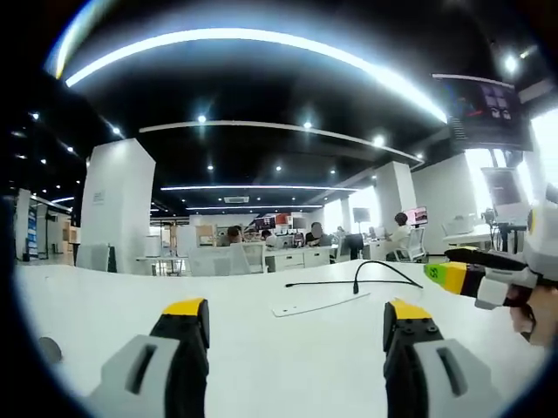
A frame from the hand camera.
Q: At what distance from the camera does the flat white strip at (315, 306) appear?
A: 0.46 m.
Q: Camera-to-spot at (346, 121) range?
A: 2.86 m.
Q: Camera distance of the spot at (343, 104)?
A: 2.44 m.
